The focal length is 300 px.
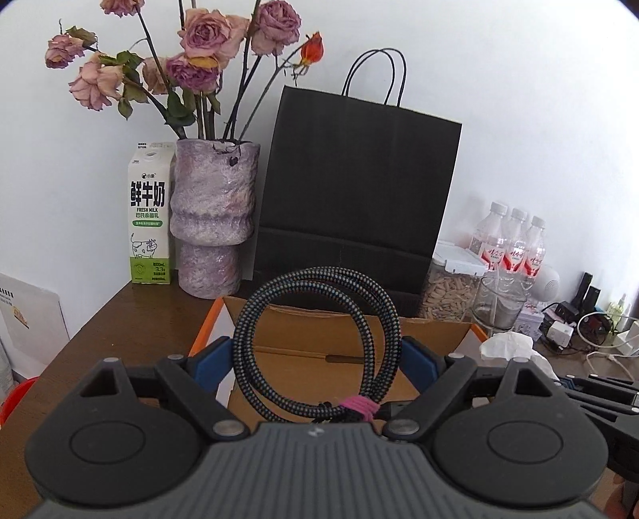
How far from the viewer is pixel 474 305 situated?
0.447 metres

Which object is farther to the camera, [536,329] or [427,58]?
[536,329]

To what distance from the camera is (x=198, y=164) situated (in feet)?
1.170

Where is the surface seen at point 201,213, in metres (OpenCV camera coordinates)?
(-0.157, -0.072, 0.378)

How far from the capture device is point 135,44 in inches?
14.51

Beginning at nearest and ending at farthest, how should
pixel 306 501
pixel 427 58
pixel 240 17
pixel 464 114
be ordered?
pixel 306 501 < pixel 240 17 < pixel 427 58 < pixel 464 114

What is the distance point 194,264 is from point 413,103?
17.60 inches

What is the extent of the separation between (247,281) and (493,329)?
415 millimetres

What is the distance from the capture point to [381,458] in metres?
0.049

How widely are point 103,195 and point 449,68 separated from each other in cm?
70.8

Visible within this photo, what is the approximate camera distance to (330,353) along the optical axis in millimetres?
364

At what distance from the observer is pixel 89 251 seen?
1.726 ft

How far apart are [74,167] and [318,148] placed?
0.533m

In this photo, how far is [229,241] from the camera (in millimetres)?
408

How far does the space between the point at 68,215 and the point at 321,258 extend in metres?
0.584

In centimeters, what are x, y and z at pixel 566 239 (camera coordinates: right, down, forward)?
(60.2, -6.7, 53.0)

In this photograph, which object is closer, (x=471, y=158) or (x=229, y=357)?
(x=229, y=357)

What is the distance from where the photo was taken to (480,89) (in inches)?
16.52

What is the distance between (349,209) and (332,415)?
0.318 meters

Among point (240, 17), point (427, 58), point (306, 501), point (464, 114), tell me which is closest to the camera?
point (306, 501)

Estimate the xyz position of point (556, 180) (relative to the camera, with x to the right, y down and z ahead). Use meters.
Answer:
(0.526, -0.191, 0.479)

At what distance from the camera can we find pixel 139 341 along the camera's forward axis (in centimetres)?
32.2

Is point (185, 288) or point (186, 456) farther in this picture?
point (185, 288)
